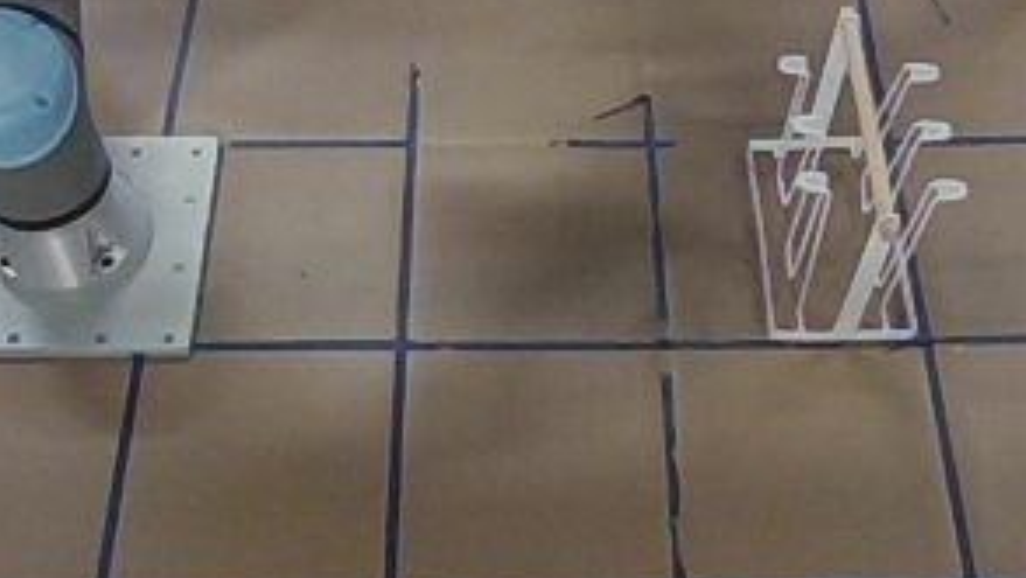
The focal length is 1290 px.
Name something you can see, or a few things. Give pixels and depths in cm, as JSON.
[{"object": "white cup drying rack", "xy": [842, 232], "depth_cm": 123.6}]
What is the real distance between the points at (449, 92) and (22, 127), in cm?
46.3
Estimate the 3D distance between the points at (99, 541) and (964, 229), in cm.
84.8
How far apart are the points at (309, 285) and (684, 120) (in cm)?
41.6
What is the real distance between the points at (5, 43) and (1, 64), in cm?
2.1
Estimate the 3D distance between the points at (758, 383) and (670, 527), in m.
0.166
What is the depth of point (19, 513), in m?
1.100
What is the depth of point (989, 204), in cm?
125.8
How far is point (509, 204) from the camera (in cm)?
126.4
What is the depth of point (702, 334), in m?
1.185
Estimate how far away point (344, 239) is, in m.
1.246
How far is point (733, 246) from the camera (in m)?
1.237
